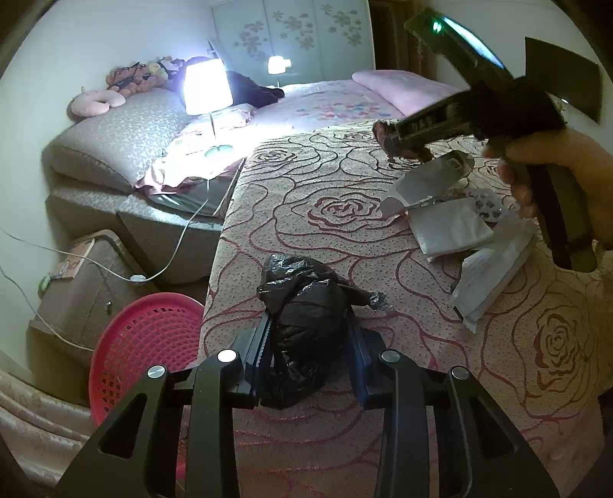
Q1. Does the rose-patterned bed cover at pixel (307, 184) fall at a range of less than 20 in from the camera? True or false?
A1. True

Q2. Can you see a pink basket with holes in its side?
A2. Yes, there is a pink basket with holes on the left, beside the bed.

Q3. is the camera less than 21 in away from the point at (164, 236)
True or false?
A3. False

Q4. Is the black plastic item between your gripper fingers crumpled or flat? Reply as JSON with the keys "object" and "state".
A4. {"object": "black plastic item", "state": "crumpled"}

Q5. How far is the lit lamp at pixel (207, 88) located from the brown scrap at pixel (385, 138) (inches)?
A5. Roughly 25.9 in

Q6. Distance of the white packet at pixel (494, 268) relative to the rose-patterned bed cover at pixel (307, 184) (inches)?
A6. Roughly 7.4 in

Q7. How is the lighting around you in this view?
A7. Dim overall, with a bright glowing lamp.

